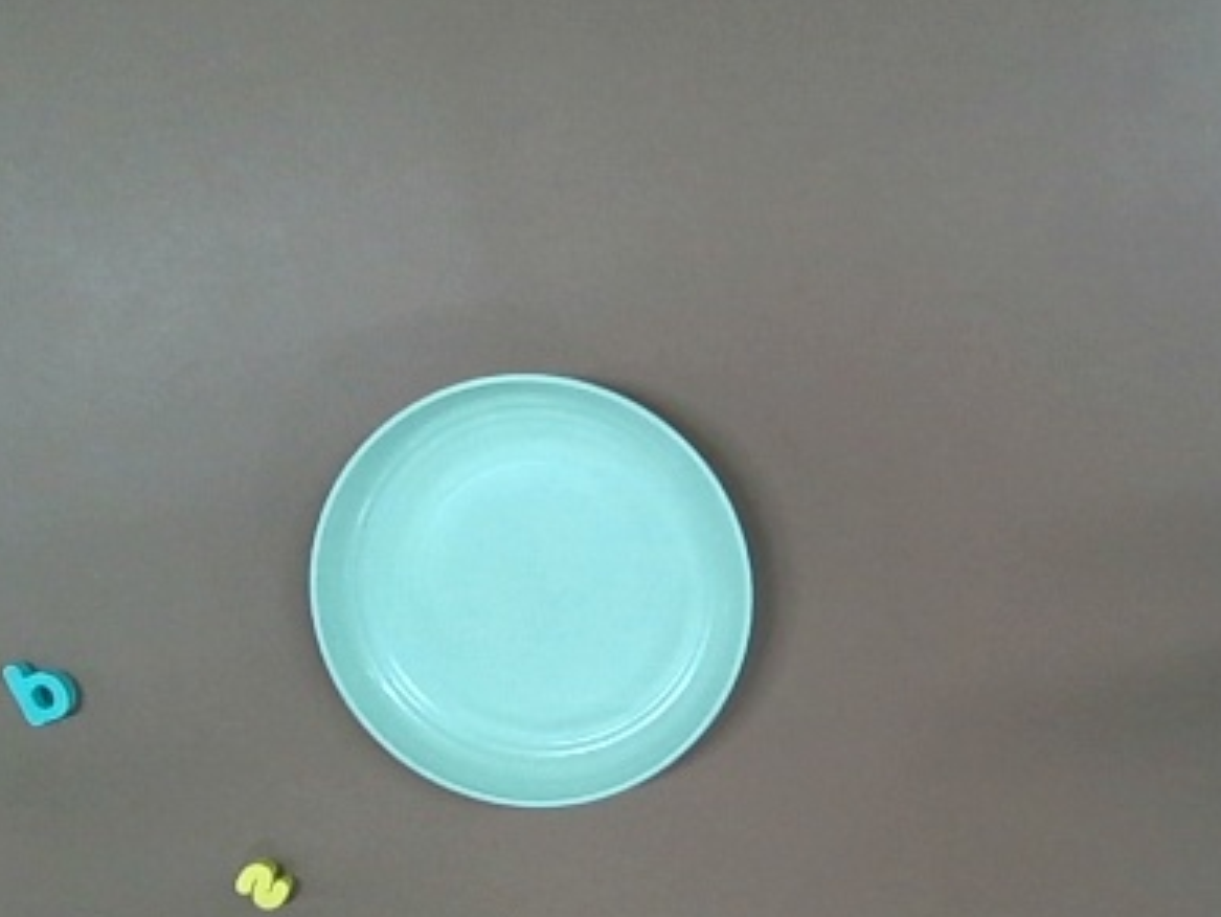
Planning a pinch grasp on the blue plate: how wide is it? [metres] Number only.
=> 0.198
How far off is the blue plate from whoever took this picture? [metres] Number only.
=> 0.564
